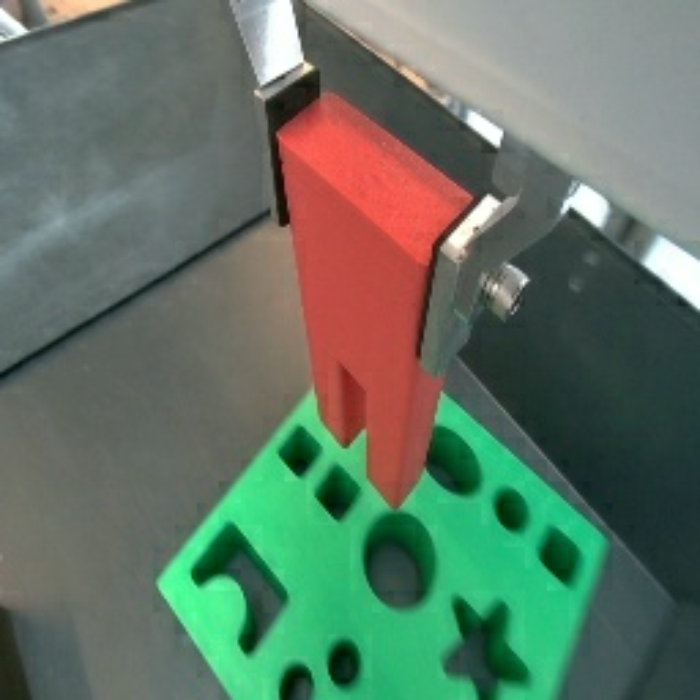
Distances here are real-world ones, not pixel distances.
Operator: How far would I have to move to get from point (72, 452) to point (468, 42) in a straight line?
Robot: 16.4 inches
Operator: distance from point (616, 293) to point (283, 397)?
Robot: 11.2 inches
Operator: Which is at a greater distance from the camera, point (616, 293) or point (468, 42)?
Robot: Point (616, 293)
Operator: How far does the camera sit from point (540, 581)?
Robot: 11.7 inches
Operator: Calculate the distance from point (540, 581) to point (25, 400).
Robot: 18.0 inches
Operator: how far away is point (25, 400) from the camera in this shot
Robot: 15.7 inches
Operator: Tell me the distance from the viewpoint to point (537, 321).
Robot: 14.3 inches
